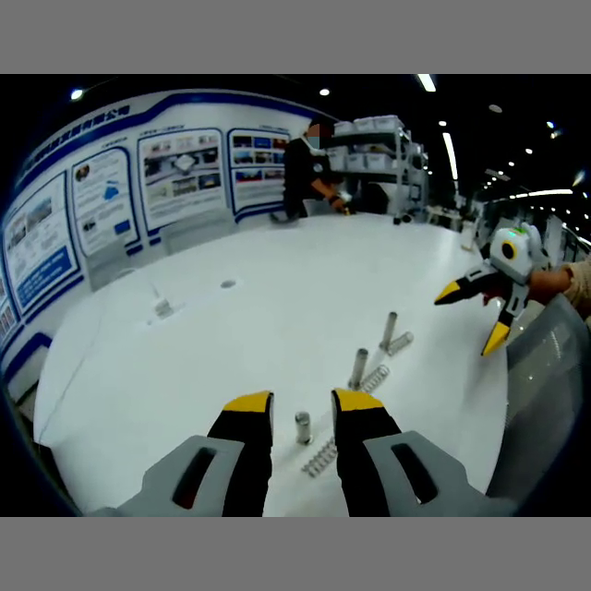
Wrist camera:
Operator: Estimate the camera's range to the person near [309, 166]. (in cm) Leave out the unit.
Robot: 114
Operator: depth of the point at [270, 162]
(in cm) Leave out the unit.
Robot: 202
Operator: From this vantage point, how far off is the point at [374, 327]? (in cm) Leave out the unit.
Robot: 29
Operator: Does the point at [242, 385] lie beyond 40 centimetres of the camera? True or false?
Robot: false
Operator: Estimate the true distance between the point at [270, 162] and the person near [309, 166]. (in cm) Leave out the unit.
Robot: 127
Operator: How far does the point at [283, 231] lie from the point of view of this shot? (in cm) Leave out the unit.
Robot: 94
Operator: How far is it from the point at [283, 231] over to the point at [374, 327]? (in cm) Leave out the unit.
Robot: 77
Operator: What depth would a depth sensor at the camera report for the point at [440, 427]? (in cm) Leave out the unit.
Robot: 14
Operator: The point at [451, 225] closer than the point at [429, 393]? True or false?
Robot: false
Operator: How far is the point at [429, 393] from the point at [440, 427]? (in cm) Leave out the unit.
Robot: 5
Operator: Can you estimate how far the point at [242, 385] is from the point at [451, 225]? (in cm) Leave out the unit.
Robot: 569
